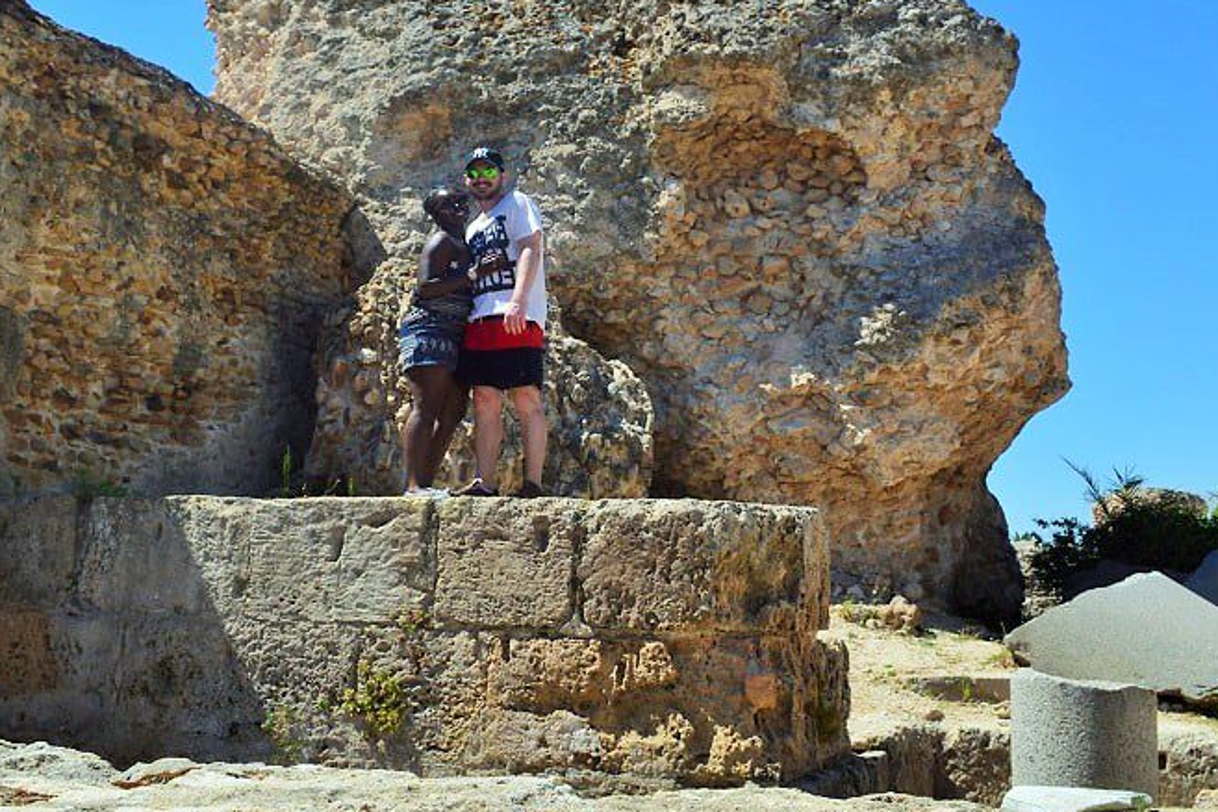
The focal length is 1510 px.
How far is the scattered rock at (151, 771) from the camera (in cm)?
473.0
